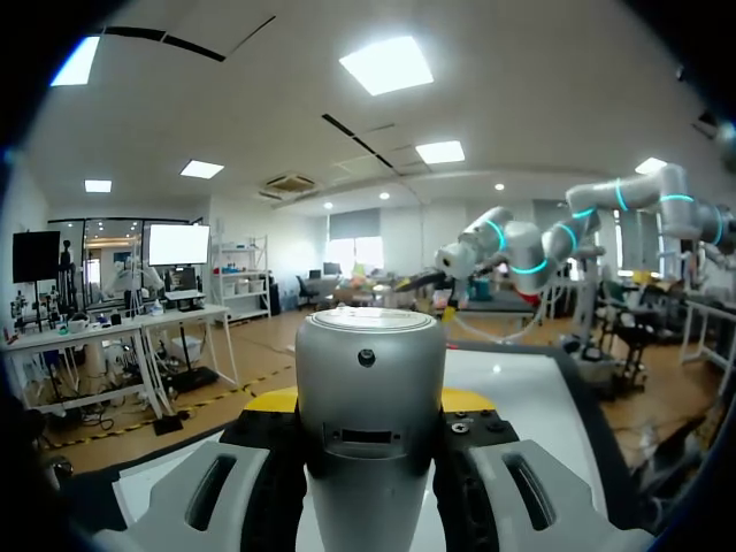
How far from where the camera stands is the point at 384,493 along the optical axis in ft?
0.210

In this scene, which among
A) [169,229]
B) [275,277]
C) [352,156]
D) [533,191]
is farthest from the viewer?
[275,277]

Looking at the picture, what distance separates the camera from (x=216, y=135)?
1.961 metres

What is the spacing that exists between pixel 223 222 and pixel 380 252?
3439mm

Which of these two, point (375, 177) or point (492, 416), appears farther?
point (375, 177)

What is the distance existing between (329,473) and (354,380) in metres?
0.042

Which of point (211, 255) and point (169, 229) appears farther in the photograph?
point (211, 255)

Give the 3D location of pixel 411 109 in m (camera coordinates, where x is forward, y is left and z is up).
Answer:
(2.003, -0.382, 1.784)

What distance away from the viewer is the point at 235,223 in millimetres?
4376

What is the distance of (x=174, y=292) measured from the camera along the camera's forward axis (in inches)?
63.48

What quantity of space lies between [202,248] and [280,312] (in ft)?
11.724

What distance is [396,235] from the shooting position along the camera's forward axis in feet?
17.014

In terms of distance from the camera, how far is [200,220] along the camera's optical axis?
4041mm

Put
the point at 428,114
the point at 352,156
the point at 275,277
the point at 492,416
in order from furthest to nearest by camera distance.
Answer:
the point at 275,277
the point at 352,156
the point at 428,114
the point at 492,416

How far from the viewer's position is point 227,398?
1.609 meters

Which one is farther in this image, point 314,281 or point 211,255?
point 314,281

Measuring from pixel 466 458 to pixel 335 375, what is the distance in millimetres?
46

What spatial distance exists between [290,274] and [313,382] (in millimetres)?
5866

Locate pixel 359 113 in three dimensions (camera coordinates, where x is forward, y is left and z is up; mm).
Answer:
(2063, 148, 1768)

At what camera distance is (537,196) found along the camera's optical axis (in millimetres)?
3936

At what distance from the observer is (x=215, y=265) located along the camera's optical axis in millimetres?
4037

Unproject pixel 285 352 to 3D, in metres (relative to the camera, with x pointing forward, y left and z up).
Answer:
(2.844, 1.105, -0.856)

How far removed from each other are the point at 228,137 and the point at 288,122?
0.778 meters
